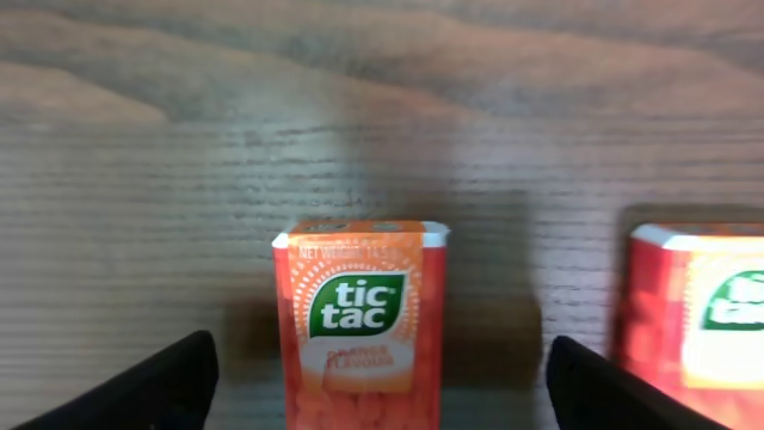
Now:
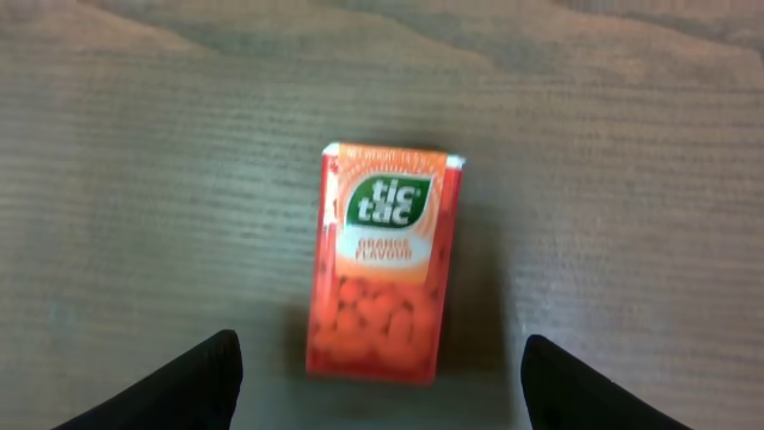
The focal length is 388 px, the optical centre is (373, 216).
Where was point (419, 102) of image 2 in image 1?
[749, 160]
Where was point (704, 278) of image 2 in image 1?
out of view
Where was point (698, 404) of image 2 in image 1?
out of view
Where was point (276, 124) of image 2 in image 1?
[566, 203]
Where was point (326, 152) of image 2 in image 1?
[678, 252]
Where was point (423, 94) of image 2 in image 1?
[754, 151]
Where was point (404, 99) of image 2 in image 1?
[728, 159]
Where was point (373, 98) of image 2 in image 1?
[688, 161]
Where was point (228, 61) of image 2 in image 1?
[502, 128]
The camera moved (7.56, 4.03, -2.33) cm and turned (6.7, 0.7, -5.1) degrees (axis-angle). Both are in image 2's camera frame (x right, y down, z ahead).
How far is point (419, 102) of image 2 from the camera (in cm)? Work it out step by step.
Match in image 1: (749, 160)
Lens distortion: small
Corrected for the turn = (749, 160) rotated by (-6.7, -0.7, 5.1) degrees = (740, 239)
Parallax in x = 740 - 419 = 321 px
Pixels from centre = 740 - 373 = 367 px
Depth = (focal length · move right - pixels from centre · move ahead) / parallax = (388 · 7.56 - 367 · (-2.33)) / 321 = (2933.28 - (-855.11)) / 321 = 3788.39 / 321 = 11.8 cm
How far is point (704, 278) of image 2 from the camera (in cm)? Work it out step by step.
Match in image 1: out of view, so can't triangulate
Depth ≈ 11.6 cm
